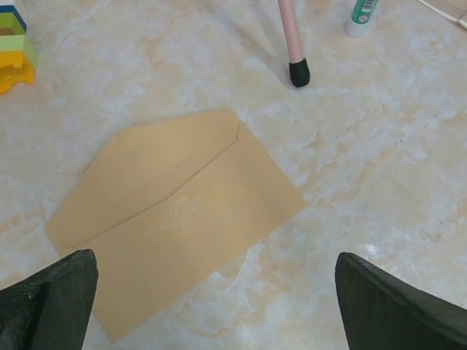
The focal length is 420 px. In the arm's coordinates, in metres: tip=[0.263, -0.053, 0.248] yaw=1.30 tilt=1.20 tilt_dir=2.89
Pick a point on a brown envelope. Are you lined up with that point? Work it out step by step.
Brown envelope: pixel (183, 193)
Spot straight below the gripper: (227, 317)
Gap right in the image ≈ -0.040 m
Gap up in the image ≈ 0.115 m
Image right, in the arm's axes = (cos(yaw), sin(yaw)) = (cos(1.30), sin(1.30)) = (0.267, 0.964)
Image up, in the arm's axes = (-sin(yaw), cos(yaw)) = (-0.964, 0.267)
Move = gap right × image right + gap up × image up = -0.040 × (0.267, 0.964) + 0.115 × (-0.964, 0.267) = (-0.122, -0.008) m
Target = tip + move = (0.263, -0.053) + (-0.122, -0.008) = (0.141, -0.061) m
Distance to move = √((-0.122)² + (-0.008)²) = 0.122 m
Lined up (within 0.02 m)? 0.122 ≥ 0.02, so no
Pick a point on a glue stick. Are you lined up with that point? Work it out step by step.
Glue stick: pixel (357, 22)
Spot straight below the gripper: (227, 317)
Gap right in the image ≈ 0.138 m
Gap up in the image ≈ 0.295 m
Image right, in the arm's axes = (cos(yaw), sin(yaw)) = (cos(1.30), sin(1.30)) = (0.267, 0.964)
Image up, in the arm's axes = (-sin(yaw), cos(yaw)) = (-0.964, 0.267)
Move = gap right × image right + gap up × image up = 0.138 × (0.267, 0.964) + 0.295 × (-0.964, 0.267) = (-0.248, 0.212) m
Target = tip + move = (0.263, -0.053) + (-0.248, 0.212) = (0.015, 0.159) m
Distance to move = √((-0.248)² + 0.212²) = 0.326 m
Lined up (within 0.02 m)? 0.326 ≥ 0.02, so no
